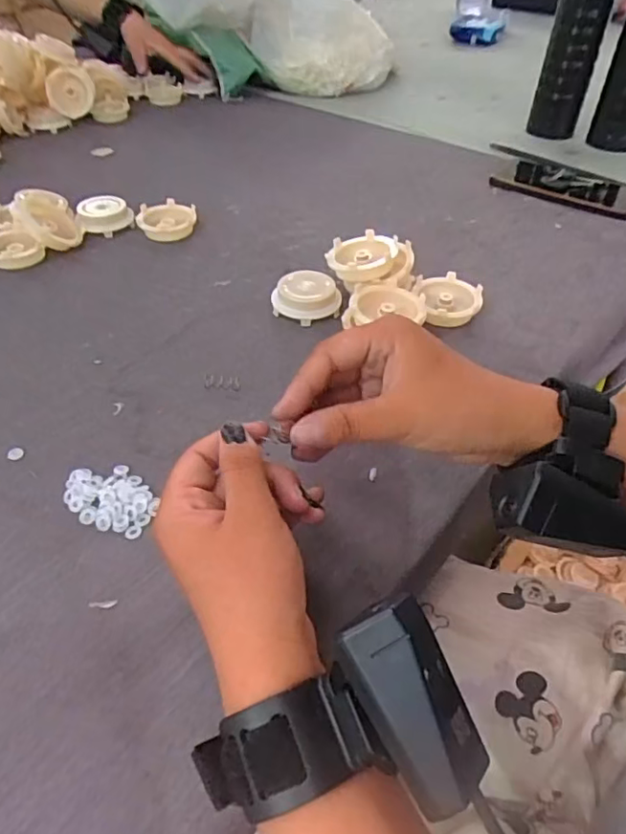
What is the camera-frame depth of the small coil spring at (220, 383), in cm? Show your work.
Opposite edges: (204, 381), (240, 384)
True size parallel to the image plane ≈ 2.6 cm
Size in the image = √((240 - 204)² + (384 - 381)²) = 36 px
Focal length ≈ 570 px
Distance = focal length · true size / size in the image = 570 · 2.6 / 36 = 41.2 cm
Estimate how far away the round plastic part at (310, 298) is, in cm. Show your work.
Opposite edges: (270, 298), (342, 298)
True size parallel to the image plane ≈ 6.1 cm
Size in the image = 342 - 270 = 72 px
Distance = focal length · true size / size in the image = 570 · 6.1 / 72 = 48.3 cm
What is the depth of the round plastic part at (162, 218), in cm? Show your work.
Opposite edges: (135, 220), (197, 220)
True size parallel to the image plane ≈ 6.3 cm
Size in the image = 197 - 135 = 62 px
Distance = focal length · true size / size in the image = 570 · 6.3 / 62 = 57.9 cm
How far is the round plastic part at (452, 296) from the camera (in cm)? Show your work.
Opposite edges: (411, 291), (483, 291)
True size parallel to the image plane ≈ 6.0 cm
Size in the image = 483 - 411 = 72 px
Distance = focal length · true size / size in the image = 570 · 6.0 / 72 = 47.5 cm
